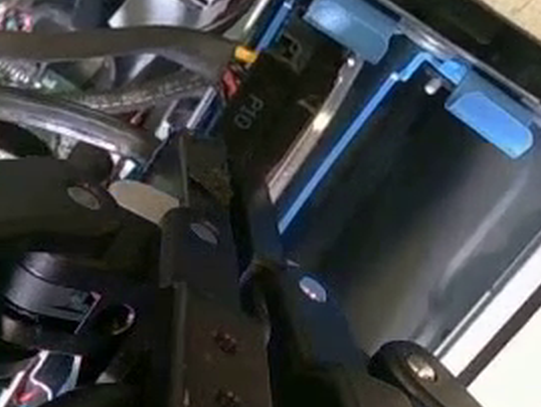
How much distance separates the camera from the point at 503,337?
15.7 cm
Camera distance of the point at 105,291?
10.5 cm
How far into the scene is the point at 254,180, counting from the camera?
15.5 cm
